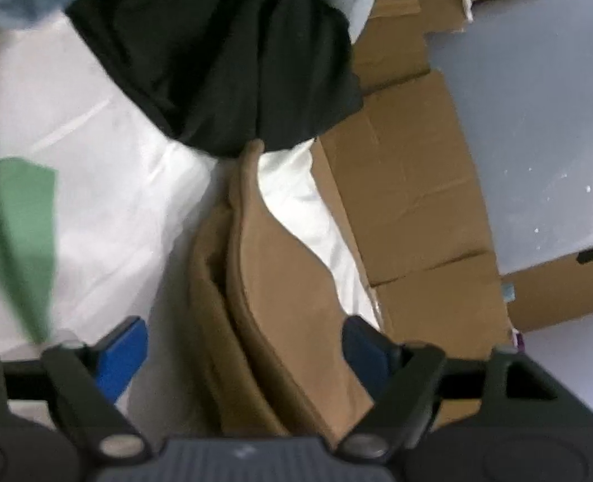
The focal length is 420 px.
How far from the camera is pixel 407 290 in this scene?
2.311 ft

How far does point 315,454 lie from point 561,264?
3.547ft

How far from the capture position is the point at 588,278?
0.872 metres

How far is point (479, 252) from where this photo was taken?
64.8 cm

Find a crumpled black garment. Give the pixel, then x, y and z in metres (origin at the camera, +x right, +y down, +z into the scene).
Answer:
(221, 44), at (-0.050, -0.137, 0.255)

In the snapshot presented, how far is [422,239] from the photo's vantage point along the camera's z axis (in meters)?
0.670

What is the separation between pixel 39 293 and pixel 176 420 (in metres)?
0.106

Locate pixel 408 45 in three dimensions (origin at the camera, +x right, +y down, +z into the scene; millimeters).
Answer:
(181, -296, 556)

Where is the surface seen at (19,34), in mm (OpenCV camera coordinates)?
(-137, -105, 150)

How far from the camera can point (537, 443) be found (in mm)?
56

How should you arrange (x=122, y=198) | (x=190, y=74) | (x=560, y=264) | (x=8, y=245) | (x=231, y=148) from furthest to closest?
(x=560, y=264), (x=231, y=148), (x=190, y=74), (x=122, y=198), (x=8, y=245)

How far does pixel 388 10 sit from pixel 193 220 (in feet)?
1.582

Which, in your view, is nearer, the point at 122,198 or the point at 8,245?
the point at 8,245

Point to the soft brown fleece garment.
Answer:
[265,308]

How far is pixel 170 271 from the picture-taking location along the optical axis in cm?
22.4

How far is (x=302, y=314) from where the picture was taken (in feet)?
1.118

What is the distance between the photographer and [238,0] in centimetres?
26.2

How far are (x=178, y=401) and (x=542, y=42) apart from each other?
708 mm

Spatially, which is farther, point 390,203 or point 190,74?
point 390,203
